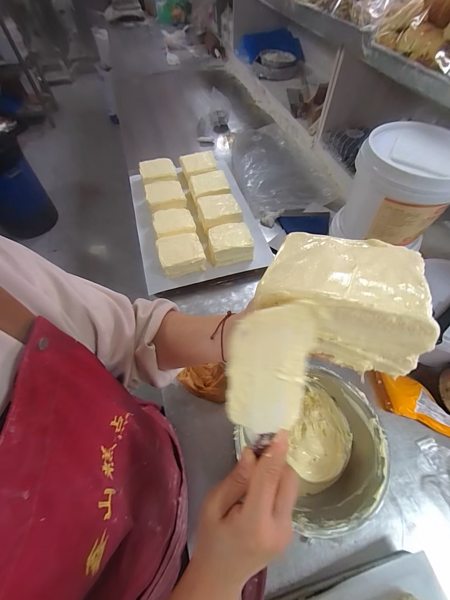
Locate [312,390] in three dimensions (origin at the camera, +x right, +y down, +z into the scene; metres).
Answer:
(0.195, 0.202, 0.585)

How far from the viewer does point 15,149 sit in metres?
1.477

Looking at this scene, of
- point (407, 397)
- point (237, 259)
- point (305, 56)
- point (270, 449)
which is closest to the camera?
point (270, 449)

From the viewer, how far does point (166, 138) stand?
121.4cm

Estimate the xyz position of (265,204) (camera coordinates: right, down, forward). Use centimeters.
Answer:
(15.0, -35.0, 96.0)

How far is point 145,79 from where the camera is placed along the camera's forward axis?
57.63 inches

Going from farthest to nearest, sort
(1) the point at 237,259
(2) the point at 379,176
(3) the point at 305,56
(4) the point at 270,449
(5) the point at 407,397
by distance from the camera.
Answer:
(3) the point at 305,56
(1) the point at 237,259
(5) the point at 407,397
(2) the point at 379,176
(4) the point at 270,449

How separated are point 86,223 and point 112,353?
6.279 feet

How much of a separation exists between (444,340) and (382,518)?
0.358 metres

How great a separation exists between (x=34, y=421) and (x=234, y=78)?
74.94 inches

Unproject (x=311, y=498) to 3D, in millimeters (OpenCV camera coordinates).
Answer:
(164, 379, 498)

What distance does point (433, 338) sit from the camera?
177 millimetres

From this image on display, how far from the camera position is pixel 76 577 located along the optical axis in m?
0.225

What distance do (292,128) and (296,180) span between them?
364mm

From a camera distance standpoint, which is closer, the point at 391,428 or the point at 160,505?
the point at 160,505

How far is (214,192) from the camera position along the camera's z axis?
86.9 cm

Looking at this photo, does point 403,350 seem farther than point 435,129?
No

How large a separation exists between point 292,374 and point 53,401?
21.6 cm

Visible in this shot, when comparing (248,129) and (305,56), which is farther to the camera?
(305,56)

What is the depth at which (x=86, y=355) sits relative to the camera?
291 millimetres

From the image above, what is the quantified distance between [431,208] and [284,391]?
48.5 centimetres

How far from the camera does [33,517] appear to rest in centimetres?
19.6

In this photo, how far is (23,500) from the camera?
0.192 m
